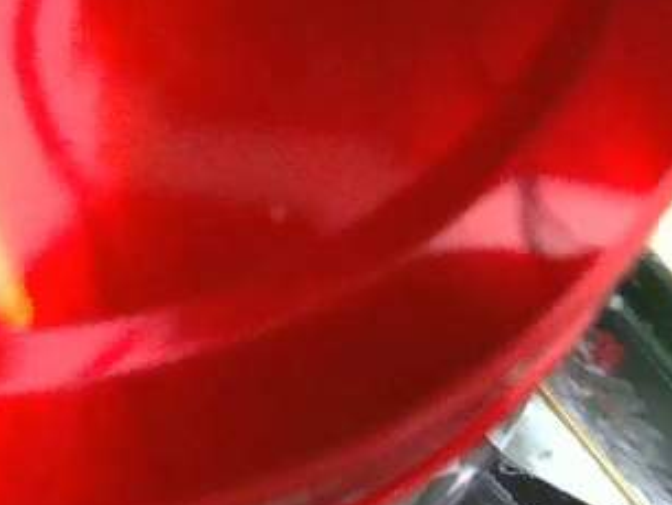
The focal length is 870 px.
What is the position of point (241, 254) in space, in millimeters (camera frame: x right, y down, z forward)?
(-4, 0, 34)

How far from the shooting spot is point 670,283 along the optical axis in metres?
0.12

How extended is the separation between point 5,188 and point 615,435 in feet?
0.46

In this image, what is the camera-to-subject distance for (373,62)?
35 mm

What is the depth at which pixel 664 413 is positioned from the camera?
0.13m

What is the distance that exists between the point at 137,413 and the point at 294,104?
0.045ft

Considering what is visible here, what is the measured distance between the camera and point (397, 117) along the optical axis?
0.116 ft

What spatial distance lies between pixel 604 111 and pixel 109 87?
0.02 meters

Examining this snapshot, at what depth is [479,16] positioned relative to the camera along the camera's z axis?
1.43 inches

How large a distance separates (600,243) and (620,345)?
0.10m

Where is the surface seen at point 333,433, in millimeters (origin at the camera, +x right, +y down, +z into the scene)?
(0, 7, 34)

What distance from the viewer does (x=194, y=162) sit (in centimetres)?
3.4

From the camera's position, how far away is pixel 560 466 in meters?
0.16

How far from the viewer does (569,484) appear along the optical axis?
162mm

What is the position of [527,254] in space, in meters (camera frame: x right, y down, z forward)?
(0.008, 0.000, 0.036)

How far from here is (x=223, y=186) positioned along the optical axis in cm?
3.4
